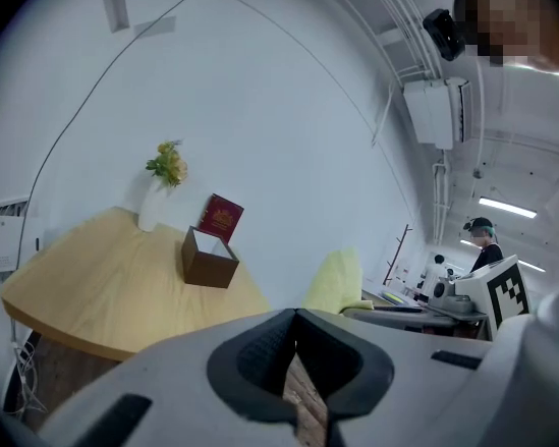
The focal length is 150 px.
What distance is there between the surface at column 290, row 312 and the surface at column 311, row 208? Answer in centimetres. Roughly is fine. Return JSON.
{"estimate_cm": 96}

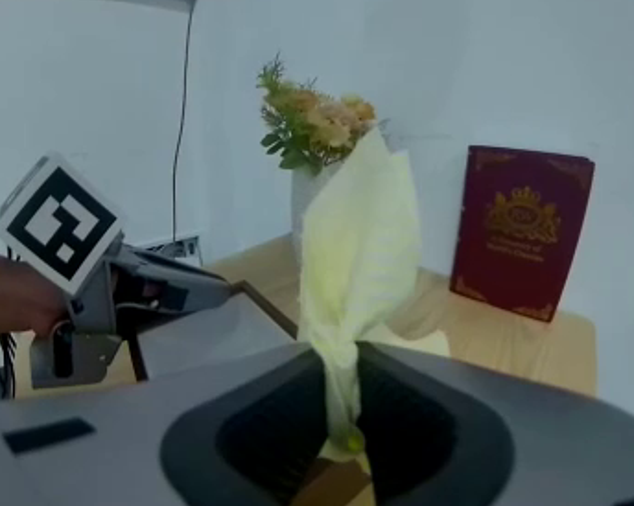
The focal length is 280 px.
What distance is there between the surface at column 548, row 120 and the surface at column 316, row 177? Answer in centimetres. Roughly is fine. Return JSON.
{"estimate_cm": 33}

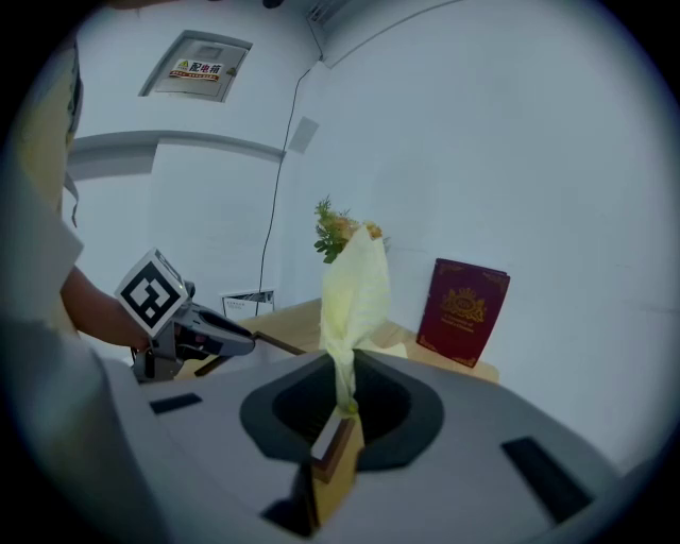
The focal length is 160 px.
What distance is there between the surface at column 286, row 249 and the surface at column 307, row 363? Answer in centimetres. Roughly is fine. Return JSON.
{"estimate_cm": 90}

